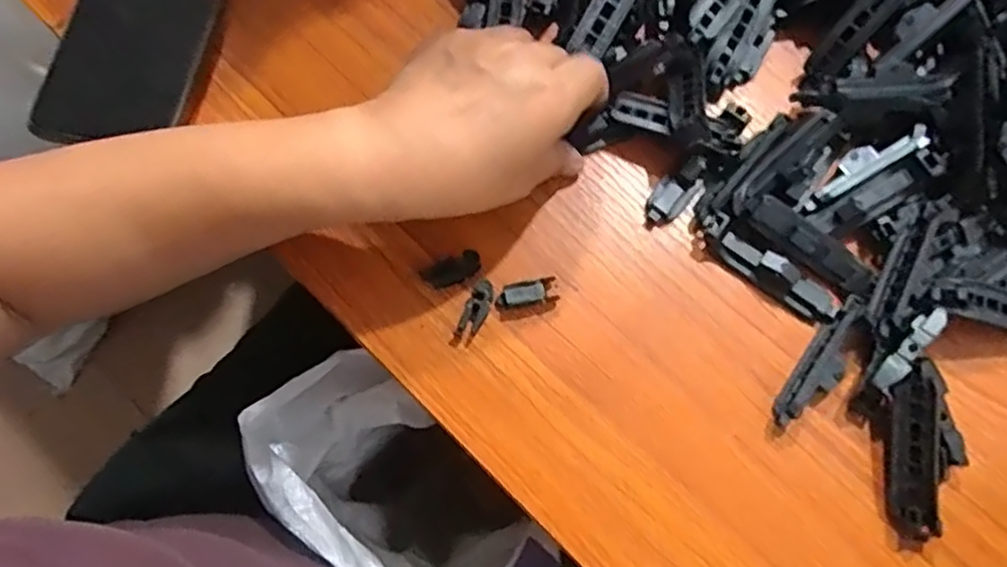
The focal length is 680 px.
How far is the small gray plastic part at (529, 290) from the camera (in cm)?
33.3
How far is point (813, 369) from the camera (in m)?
0.311
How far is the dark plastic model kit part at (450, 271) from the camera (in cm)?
33.4
